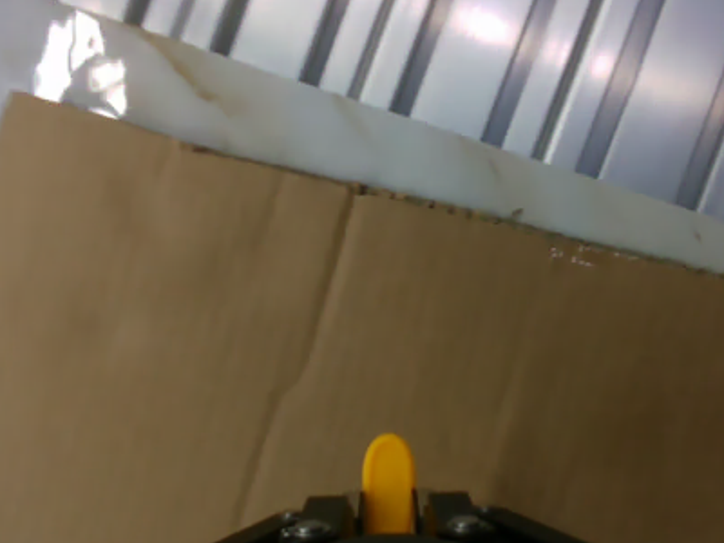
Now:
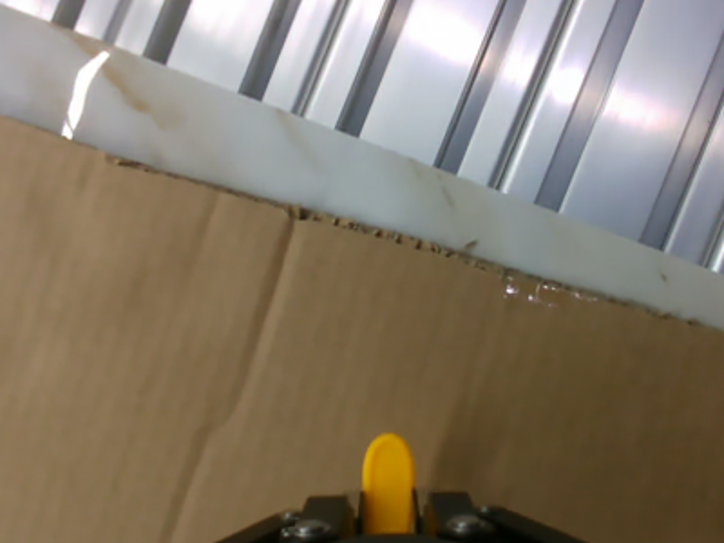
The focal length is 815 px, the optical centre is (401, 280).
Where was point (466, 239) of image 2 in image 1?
[512, 208]
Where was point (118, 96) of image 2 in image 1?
[187, 88]
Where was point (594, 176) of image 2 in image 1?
[629, 147]
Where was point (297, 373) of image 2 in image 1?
[362, 337]
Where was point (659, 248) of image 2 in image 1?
[692, 209]
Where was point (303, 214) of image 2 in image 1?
[362, 190]
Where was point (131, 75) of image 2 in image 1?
[198, 67]
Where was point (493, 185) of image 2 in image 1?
[536, 157]
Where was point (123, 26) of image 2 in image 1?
[188, 23]
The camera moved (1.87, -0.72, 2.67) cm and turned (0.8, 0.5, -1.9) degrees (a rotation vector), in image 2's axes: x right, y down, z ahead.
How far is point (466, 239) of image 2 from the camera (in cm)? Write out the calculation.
Match in image 1: (512, 208)
Lens distortion: small
With the camera's turn undone = (512, 208) rotated by (-0.8, -0.5, 1.9) degrees = (507, 223)
Disparity in x = 507 − 466 = 41 px
Pixels from centre = 507 − 401 = 106 px
Depth = (focal length × move right − pixels from centre × move ahead) / disparity = (815 × 1.87 − 106 × 2.67) / 41 = (1524.05 − 283.02) / 41 = 1241.03 / 41 = 30.3 cm
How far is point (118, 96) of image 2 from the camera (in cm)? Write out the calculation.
Match in image 1: (187, 88)
Lens distortion: small
With the camera's turn undone = (187, 88) rotated by (-0.8, -0.5, 1.9) degrees = (186, 92)
Disparity in x = 186 − 118 = 68 px
Pixels from centre = 186 − 401 = -215 px
Depth = (focal length × move right − pixels from centre × move ahead) / disparity = (815 × 1.87 − (-215) × 2.67) / 68 = (1524.05 − (-574.05)) / 68 = 2098.1 / 68 = 30.9 cm
